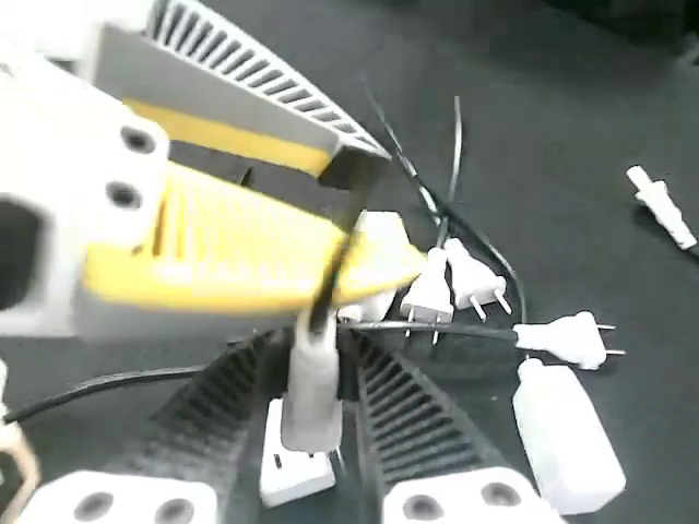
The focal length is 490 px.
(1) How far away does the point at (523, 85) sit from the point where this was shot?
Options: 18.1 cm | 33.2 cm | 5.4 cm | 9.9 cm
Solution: 33.2 cm
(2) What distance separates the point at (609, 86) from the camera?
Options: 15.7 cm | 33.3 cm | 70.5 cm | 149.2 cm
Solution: 33.3 cm
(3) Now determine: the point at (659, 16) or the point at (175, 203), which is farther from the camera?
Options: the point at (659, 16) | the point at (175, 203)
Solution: the point at (659, 16)
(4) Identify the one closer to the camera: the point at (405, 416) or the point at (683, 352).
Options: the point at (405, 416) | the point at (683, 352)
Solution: the point at (405, 416)
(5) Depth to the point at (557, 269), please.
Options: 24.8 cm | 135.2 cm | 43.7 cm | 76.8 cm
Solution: 24.8 cm
